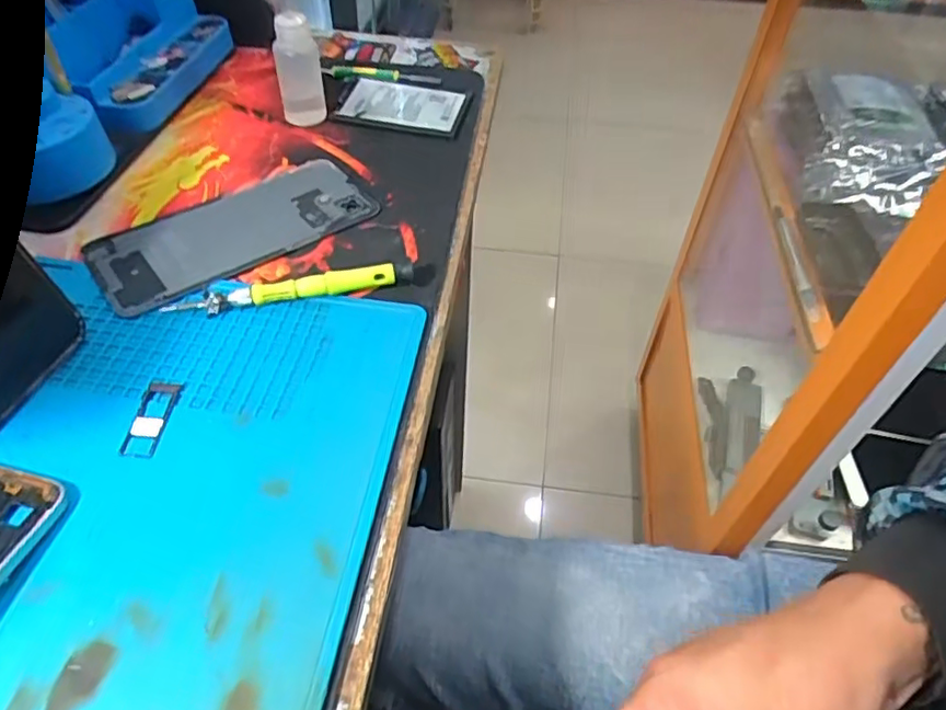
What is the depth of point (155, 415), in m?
0.293
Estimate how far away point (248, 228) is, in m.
0.385
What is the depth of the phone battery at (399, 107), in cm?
48.2
